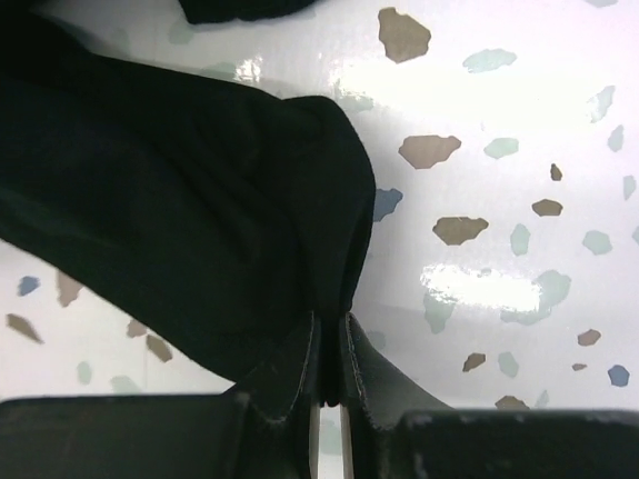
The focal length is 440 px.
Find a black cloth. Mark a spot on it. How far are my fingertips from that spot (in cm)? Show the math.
Where the fingertips would meet: pixel (330, 324), depth ~ 14.9 cm
Black cloth: pixel (206, 202), depth ~ 15.1 cm
Ahead = object depth - fingertip depth = 15.1 - 14.9 = 0.2 cm
Right of the fingertips ~ -4.3 cm
Down from the fingertips ~ -4.2 cm
Total distance = sqrt(ahead**2 + right**2 + down**2) = sqrt(0.2**2 + (-4.3)**2 + (-4.2)**2) = 6.0 cm
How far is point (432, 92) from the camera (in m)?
0.15
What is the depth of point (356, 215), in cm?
14.8
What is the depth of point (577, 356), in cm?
16.8
